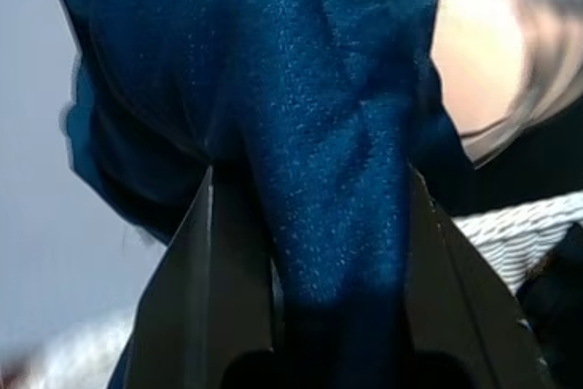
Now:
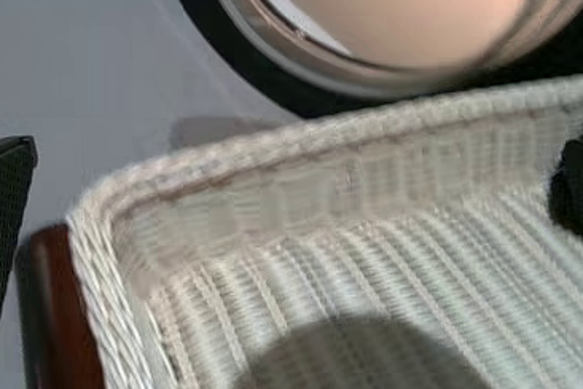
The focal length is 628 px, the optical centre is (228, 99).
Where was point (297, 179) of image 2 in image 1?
hidden
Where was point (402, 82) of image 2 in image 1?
hidden
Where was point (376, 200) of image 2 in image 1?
hidden
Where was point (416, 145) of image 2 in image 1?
hidden
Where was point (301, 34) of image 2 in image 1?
hidden
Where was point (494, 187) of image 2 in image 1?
hidden
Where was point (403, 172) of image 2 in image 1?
hidden
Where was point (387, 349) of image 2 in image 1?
out of view
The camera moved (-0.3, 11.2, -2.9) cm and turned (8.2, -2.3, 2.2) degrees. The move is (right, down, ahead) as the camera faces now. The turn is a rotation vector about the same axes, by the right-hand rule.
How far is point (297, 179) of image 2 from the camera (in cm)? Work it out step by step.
Match in image 1: hidden, so can't triangulate
Depth ≈ 29.8 cm
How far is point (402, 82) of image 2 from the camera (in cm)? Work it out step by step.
Match in image 1: hidden, so can't triangulate
Depth ≈ 44.0 cm
